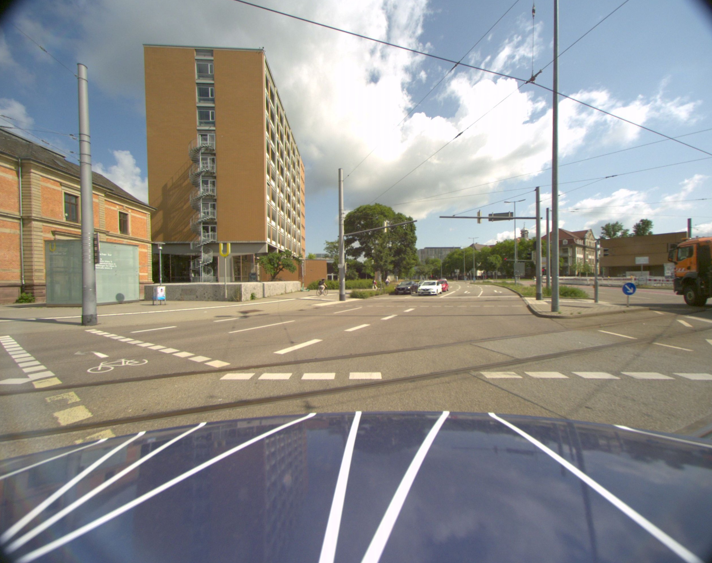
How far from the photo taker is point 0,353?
686 cm

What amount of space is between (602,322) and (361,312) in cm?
991

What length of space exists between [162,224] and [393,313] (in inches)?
1723

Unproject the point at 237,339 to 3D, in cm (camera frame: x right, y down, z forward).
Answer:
(-355, 174, 782)

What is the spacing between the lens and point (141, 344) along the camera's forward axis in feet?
24.7

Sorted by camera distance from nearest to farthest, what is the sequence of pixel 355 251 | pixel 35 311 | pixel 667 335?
pixel 667 335 < pixel 35 311 < pixel 355 251

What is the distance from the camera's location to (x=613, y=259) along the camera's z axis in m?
42.9

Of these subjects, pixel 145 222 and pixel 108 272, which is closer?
pixel 108 272

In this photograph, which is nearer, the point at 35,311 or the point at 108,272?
the point at 35,311

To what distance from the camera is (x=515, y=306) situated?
14.0 meters

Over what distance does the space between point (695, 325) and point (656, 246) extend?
4735cm

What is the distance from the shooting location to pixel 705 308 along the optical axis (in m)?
11.9

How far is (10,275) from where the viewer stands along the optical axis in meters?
19.4

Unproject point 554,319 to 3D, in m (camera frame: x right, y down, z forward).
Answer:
(7.04, 1.34, 9.10)

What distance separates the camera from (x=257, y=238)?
4143cm

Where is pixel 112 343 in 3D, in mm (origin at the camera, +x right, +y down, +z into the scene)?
(-7172, 1838, 7730)

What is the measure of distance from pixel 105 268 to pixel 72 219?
11653mm

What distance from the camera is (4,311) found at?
53.4 feet

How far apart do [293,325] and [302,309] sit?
6.28 metres

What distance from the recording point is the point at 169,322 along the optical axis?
469 inches

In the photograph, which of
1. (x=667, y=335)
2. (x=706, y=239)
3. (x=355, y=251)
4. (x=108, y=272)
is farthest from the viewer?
(x=355, y=251)

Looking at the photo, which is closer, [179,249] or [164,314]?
[164,314]

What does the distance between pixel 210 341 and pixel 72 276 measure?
1592 cm
